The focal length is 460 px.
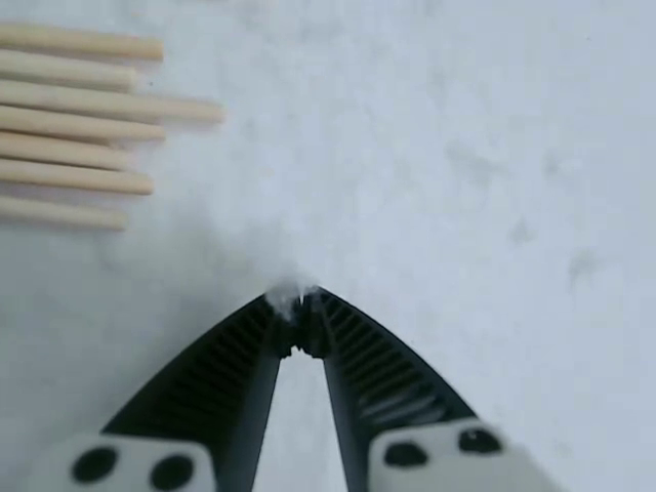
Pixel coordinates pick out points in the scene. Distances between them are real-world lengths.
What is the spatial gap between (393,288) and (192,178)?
0.07 metres

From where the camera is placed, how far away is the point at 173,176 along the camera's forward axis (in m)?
0.13

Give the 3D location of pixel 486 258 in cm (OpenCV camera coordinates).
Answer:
(5.5, 0.7, 15.6)

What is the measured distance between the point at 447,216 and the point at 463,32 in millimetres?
63

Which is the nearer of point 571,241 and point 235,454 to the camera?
point 235,454

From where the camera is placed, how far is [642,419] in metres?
0.17

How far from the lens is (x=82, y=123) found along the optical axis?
0.12 m

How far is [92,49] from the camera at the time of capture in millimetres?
121

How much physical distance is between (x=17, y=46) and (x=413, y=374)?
0.12m

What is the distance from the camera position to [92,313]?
124 mm

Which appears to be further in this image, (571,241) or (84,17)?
(571,241)

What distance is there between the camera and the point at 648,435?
17.6cm

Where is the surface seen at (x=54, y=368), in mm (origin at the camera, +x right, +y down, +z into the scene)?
(-70, 34, 122)

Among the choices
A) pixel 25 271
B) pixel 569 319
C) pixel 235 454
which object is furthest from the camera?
pixel 569 319

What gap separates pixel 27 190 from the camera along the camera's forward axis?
4.74 inches

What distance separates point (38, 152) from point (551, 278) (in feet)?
0.54

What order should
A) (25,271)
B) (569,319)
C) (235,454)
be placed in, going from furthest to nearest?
(569,319)
(25,271)
(235,454)

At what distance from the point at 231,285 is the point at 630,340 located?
149mm

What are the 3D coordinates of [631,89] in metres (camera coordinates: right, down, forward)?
(0.118, -0.057, 0.178)

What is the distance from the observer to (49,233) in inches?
4.79

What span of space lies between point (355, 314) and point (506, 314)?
0.07 metres

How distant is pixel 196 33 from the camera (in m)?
0.13
